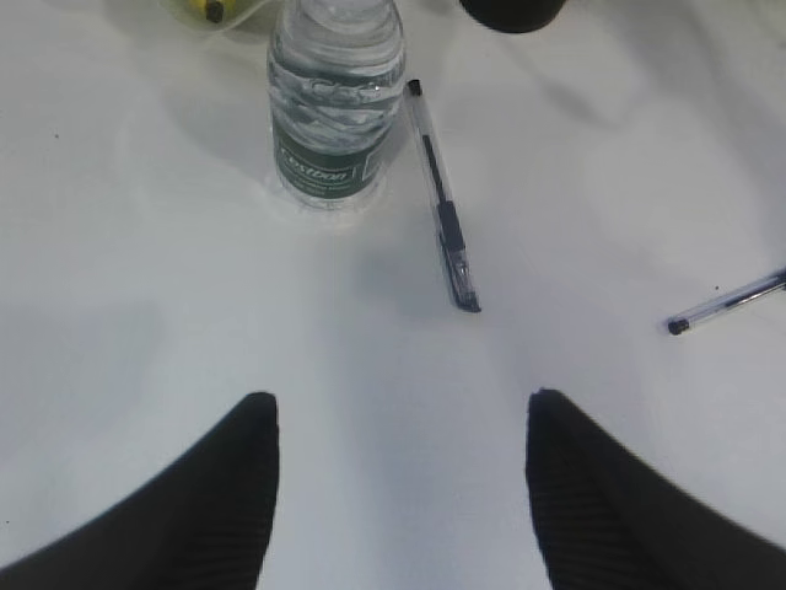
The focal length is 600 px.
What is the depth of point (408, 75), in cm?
38.5
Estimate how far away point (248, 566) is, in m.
0.100
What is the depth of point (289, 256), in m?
0.342
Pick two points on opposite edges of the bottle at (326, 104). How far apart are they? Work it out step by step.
Real span ≈ 5.7 cm
Edges: (270, 104), (399, 104)
Span in the image = 399 - 270 = 129 px
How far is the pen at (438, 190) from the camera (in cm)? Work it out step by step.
Real span ≈ 15.1 cm
Edges: (411, 80), (469, 311)
Span in the image = sqrt((469 - 411)^2 + (311 - 80)^2) = 238 px
Distance from the camera = focal length * real span / span in the image = 600 * 15.1 / 238 = 38.1 cm
